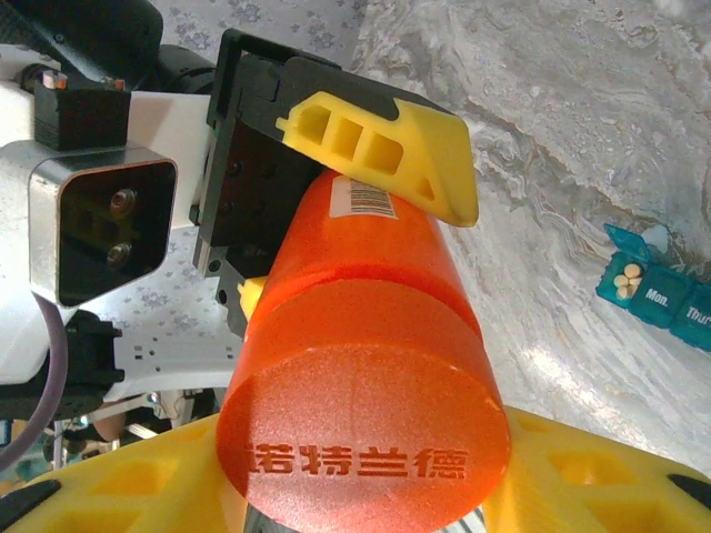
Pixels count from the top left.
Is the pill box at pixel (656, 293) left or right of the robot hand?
Right
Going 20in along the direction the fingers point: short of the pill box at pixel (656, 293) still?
No
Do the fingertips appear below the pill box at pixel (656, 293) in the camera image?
Yes
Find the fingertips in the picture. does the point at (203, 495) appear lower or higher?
Lower
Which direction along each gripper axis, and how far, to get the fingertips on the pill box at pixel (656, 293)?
Right 8in, down 3in, forward 8in
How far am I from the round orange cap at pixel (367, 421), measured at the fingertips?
About 1in
